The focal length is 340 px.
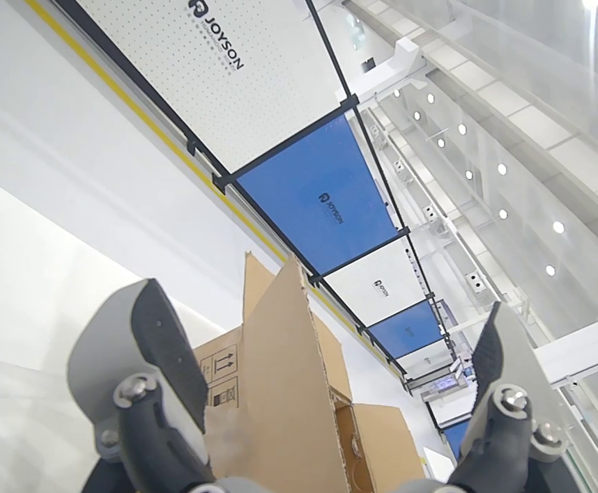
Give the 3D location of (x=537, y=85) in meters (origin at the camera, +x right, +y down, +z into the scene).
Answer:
(5.009, -3.438, 6.868)

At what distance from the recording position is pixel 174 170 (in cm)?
209.2

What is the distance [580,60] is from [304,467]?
8175 millimetres

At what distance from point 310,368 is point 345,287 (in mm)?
3547

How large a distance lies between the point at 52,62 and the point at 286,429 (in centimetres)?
197.2

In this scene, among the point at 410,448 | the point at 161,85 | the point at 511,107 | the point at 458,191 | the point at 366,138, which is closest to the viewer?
the point at 410,448

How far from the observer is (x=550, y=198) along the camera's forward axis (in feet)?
22.961

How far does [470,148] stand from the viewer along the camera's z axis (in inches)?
337.48

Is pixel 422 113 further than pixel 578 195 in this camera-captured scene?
Yes

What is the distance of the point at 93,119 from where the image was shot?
163.9cm

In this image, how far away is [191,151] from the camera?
2.405m

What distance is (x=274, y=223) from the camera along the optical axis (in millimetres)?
2930

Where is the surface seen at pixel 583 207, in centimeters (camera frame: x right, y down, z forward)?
(592.3, -85.8, 644.2)

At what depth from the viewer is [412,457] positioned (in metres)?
0.523

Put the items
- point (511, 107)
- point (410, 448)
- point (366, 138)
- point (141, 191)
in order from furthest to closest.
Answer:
point (511, 107), point (366, 138), point (141, 191), point (410, 448)

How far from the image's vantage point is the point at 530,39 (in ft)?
21.221

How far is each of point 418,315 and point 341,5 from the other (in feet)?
30.493

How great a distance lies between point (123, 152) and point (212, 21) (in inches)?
34.25

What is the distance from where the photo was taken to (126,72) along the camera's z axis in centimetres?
202.9

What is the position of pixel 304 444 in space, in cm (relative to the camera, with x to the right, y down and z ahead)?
(0.3, 12.1, 18.9)

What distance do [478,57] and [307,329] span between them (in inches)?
390.99

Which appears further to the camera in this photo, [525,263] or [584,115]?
[525,263]
